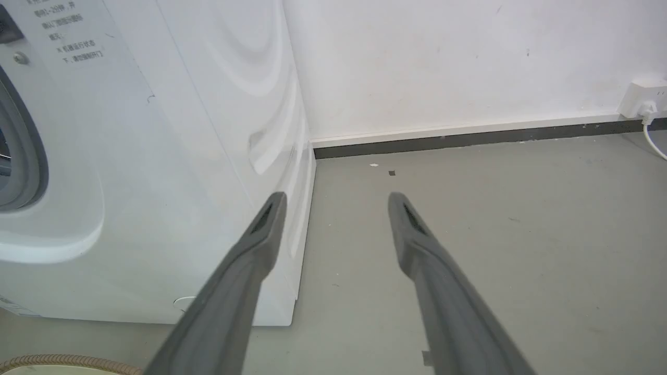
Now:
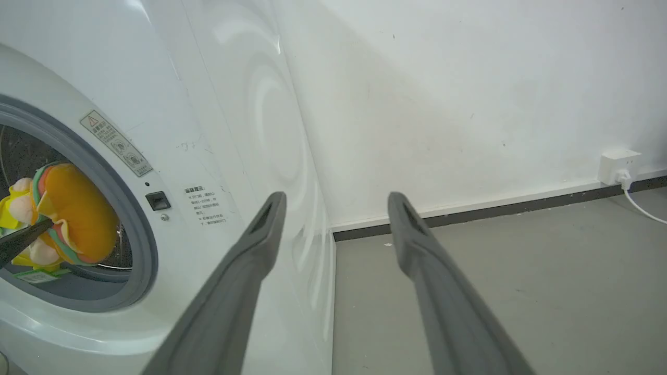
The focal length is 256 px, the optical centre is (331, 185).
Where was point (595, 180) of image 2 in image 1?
[614, 111]
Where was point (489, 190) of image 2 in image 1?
[497, 111]
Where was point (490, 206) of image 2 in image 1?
[493, 130]
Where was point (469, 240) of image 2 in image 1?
[464, 166]
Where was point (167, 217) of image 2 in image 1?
[23, 59]
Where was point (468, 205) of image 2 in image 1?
[470, 128]
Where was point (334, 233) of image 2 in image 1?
[315, 149]
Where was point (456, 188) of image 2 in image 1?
[460, 105]
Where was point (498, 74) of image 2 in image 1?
out of view
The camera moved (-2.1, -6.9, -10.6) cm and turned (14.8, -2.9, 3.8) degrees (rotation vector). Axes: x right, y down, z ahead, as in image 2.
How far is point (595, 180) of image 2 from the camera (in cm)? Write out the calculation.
Match in image 1: (614, 111)
Lens distortion: too large to triangulate
Depth ≈ 77.4 cm
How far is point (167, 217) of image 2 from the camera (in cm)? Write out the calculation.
Match in image 1: (23, 59)
Lens distortion: too large to triangulate
Depth ≈ 30.3 cm
